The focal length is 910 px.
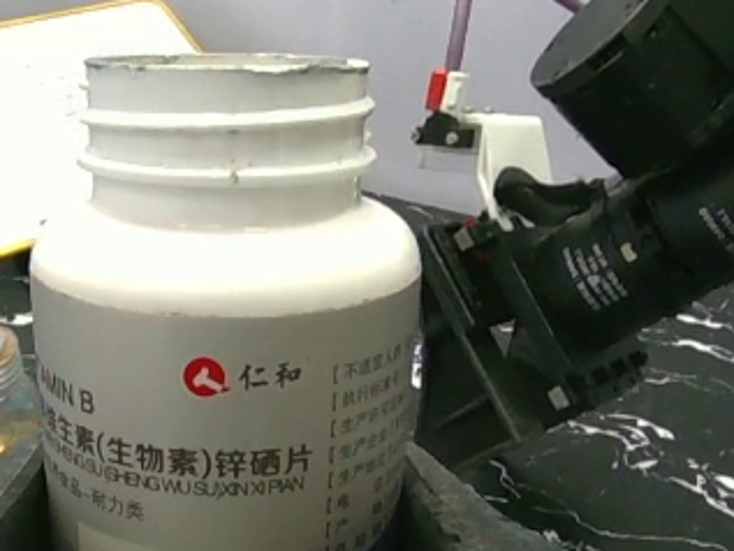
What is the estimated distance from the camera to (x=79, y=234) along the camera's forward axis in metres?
0.102

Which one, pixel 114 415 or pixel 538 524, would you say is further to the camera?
pixel 538 524

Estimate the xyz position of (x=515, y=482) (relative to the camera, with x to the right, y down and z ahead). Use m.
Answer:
(0.076, 0.108, 0.479)

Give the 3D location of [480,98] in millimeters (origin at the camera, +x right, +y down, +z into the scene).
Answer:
(91, -146, 790)

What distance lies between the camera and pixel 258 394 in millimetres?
99

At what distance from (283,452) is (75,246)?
0.110ft

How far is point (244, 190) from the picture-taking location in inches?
3.89

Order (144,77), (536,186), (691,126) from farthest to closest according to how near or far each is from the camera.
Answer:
(536,186)
(691,126)
(144,77)

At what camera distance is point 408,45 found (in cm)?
80.1

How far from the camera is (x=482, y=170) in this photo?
434 mm

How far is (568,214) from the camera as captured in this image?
1.382 feet

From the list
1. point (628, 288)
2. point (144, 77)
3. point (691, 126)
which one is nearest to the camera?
point (144, 77)

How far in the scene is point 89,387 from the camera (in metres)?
0.101

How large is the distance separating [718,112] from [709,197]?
0.108 ft

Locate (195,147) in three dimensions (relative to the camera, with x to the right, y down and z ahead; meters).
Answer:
(-0.018, -0.014, 0.097)

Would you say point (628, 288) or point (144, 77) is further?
point (628, 288)

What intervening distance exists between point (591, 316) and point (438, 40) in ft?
1.485

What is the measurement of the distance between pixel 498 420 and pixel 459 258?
0.235ft

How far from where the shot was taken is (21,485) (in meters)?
0.114

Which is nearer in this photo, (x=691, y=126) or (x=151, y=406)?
(x=151, y=406)

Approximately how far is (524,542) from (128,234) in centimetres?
5.5

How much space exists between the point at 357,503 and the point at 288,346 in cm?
2.5

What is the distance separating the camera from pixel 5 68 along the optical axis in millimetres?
721
